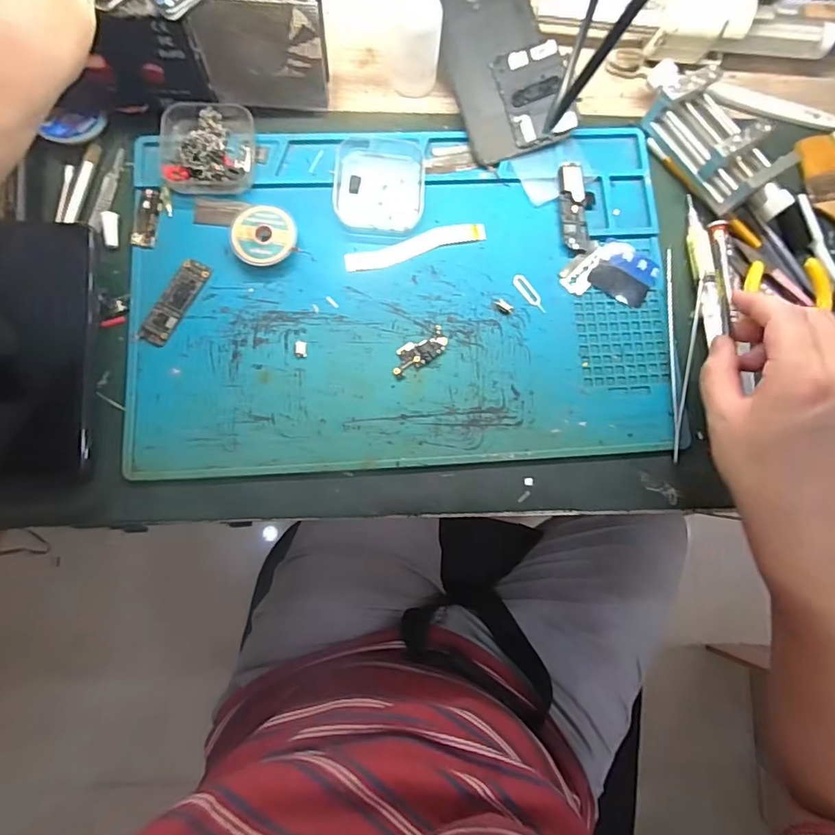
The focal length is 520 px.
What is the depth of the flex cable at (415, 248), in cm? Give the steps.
Edge pixels: (344, 267), (485, 227)
True size ≈ 10.5 cm
Apparent size = √((485 − 344)² + (267 − 227)²) = 147 px
Depth = focal length × true size ÷ apparent size = 520 × 10.5 ÷ 147 = 37.1 cm
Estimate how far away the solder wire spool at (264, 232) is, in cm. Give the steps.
Edge pixels: (229, 236), (298, 236)
True size ≈ 4.8 cm
Apparent size = 298 − 229 = 69 px
Depth = focal length × true size ÷ apparent size = 520 × 4.8 ÷ 69 = 36.2 cm
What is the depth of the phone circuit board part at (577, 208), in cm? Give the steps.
Edge pixels: (573, 163), (577, 255)
True size ≈ 6.9 cm
Apparent size = √((577 − 573)² + (255 − 163)²) = 92 px
Depth = focal length × true size ÷ apparent size = 520 × 6.9 ÷ 92 = 39.0 cm
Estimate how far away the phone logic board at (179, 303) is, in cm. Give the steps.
Edge pixels: (201, 263), (147, 343)
True size ≈ 6.6 cm
Apparent size = √((201 − 147)² + (343 − 263)²) = 97 px
Depth = focal length × true size ÷ apparent size = 520 × 6.6 ÷ 97 = 35.4 cm
